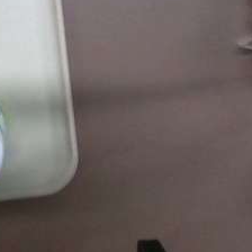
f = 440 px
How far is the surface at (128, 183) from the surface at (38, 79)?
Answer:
12.6 centimeters
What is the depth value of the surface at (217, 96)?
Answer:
40.2 centimeters
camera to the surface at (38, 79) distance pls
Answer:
36.3 centimeters
